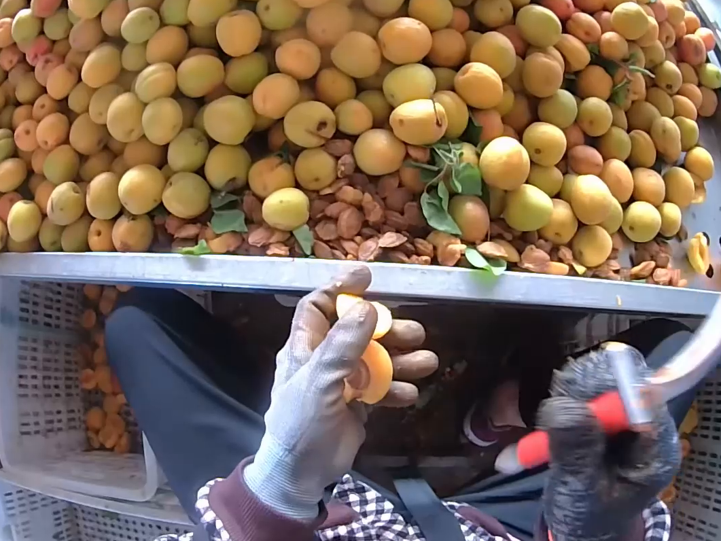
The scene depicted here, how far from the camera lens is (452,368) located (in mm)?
738

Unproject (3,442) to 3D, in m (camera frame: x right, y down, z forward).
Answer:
(-0.624, 0.280, 0.474)

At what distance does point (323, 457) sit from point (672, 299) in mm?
359

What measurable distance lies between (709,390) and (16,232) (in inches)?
45.12

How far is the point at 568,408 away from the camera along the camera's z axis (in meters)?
0.140

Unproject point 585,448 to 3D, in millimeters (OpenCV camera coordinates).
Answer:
(92, 71, 141)

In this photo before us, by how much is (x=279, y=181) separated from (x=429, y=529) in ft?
1.059

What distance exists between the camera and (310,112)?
338 mm

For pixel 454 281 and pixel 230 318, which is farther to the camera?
pixel 230 318

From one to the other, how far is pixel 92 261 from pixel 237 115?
198 mm

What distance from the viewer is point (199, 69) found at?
328mm

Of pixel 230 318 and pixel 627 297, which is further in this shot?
pixel 230 318

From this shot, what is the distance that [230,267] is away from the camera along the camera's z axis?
0.342 meters

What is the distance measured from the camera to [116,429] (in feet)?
2.318

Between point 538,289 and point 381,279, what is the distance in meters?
0.133

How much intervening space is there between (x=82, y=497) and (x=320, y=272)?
0.516 meters

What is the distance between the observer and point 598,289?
1.095ft

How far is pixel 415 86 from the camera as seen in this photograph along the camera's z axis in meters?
0.343

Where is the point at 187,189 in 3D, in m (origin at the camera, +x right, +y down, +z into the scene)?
(-0.152, -0.073, 0.342)

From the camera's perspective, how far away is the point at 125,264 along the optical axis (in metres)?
0.346
